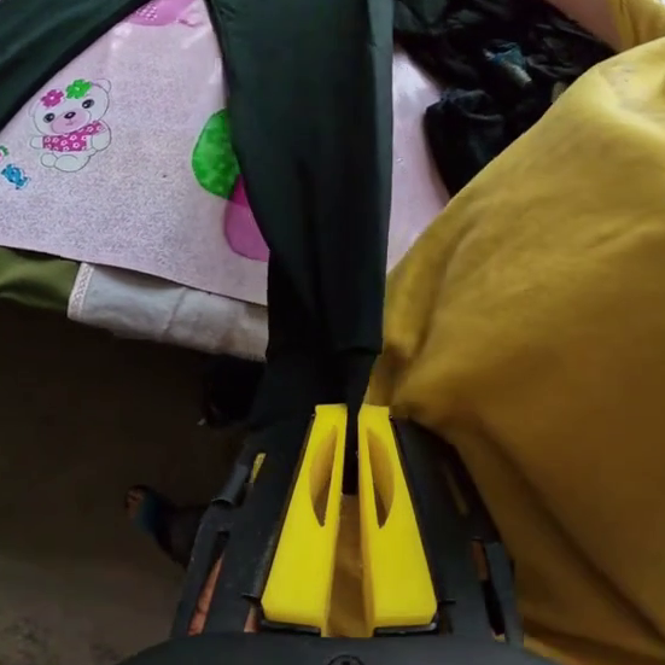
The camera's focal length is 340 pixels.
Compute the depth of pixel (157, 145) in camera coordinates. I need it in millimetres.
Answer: 398
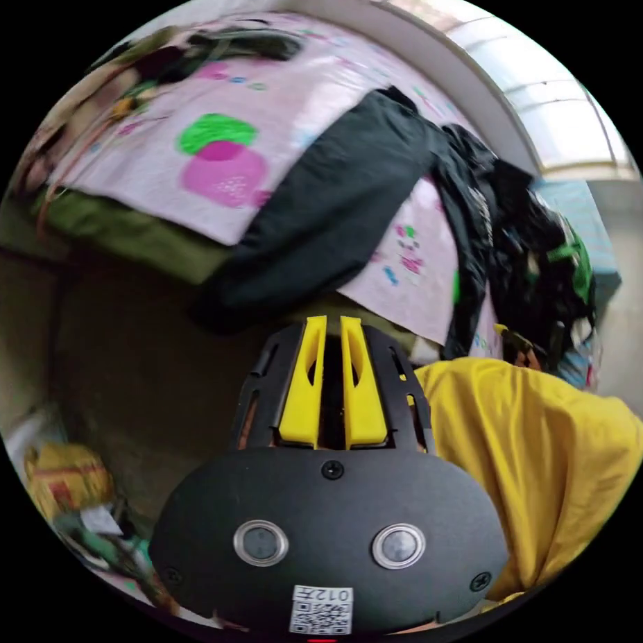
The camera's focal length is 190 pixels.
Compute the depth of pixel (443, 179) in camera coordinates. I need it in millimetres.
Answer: 488
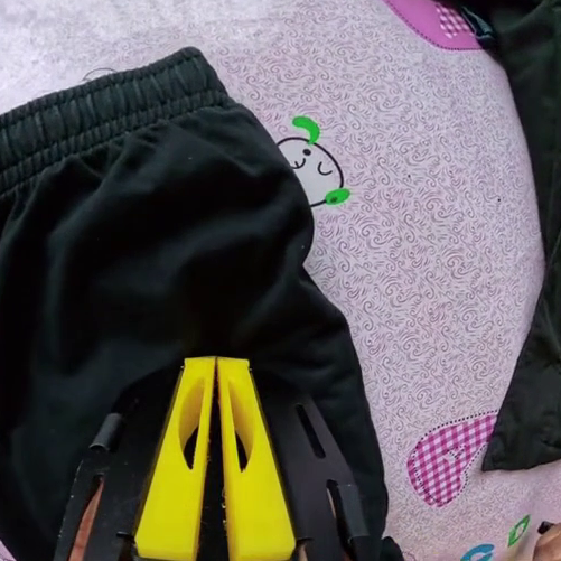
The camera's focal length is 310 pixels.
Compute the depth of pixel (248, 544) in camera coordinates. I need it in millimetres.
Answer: 51
